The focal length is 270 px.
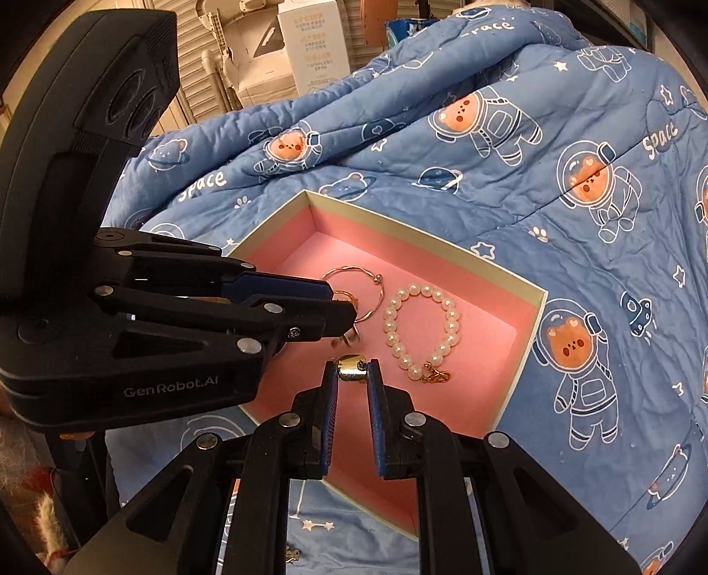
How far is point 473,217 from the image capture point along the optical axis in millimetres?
232

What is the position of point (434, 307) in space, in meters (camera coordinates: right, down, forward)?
(0.057, 0.006, 0.187)

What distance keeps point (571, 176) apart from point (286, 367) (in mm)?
299

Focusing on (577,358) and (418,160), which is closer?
(577,358)

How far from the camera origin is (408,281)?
0.202m

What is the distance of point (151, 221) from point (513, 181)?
40.7 centimetres

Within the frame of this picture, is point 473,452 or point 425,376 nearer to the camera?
point 473,452

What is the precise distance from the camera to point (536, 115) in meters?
0.159

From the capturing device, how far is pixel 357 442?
146 millimetres

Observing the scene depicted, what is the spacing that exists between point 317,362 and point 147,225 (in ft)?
0.903

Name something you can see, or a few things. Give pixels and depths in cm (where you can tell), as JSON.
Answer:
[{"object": "white carton", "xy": [309, 44]}, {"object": "pink-lined jewelry box", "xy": [526, 336], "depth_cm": 12.7}, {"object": "pearl bracelet", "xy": [420, 327]}, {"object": "thin hoop bangle", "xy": [354, 274]}]

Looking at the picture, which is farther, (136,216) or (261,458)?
(136,216)

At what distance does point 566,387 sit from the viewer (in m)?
0.136

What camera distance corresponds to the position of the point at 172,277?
10.3 cm

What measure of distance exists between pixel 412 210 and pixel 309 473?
0.235m

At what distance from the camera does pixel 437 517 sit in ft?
0.139

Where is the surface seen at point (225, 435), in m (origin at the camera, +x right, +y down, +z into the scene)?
(-0.085, 0.091, 0.149)

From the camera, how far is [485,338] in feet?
0.554
